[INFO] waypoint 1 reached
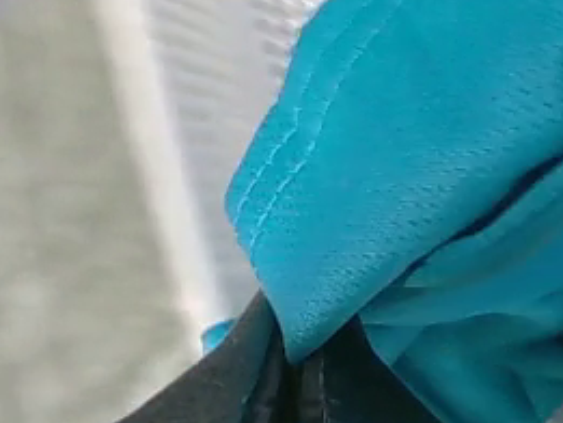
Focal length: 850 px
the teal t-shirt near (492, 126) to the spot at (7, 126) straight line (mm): 416
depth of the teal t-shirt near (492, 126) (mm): 103
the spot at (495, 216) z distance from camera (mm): 110
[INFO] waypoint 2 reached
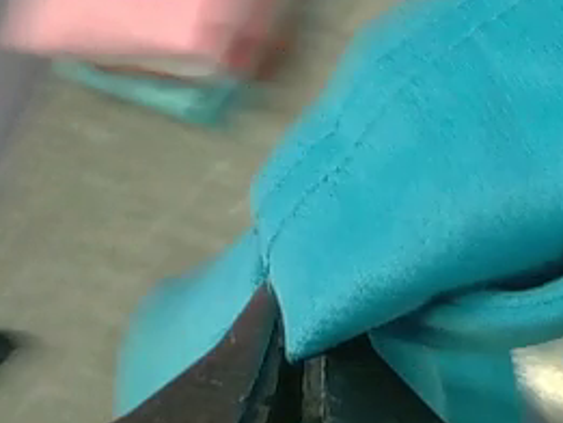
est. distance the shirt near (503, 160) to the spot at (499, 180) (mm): 3
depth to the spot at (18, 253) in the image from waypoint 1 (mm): 472
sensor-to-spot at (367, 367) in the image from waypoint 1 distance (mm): 99
